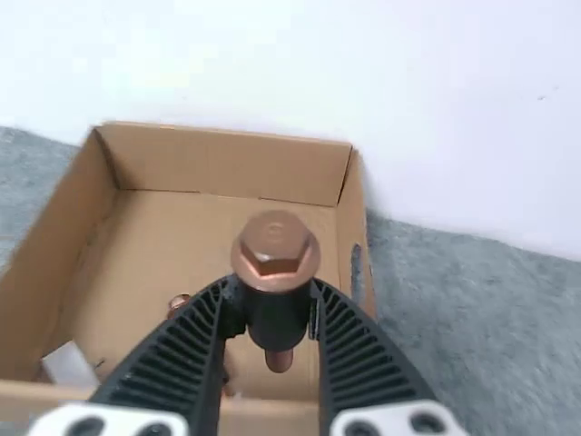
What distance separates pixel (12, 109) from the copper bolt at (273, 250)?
~370 mm
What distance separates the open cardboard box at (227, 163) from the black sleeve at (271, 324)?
~229 mm
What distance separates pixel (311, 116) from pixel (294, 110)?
~14 mm
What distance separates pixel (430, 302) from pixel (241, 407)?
~181 mm
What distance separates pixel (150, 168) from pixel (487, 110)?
~252 mm
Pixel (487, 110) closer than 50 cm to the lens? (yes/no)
Yes.
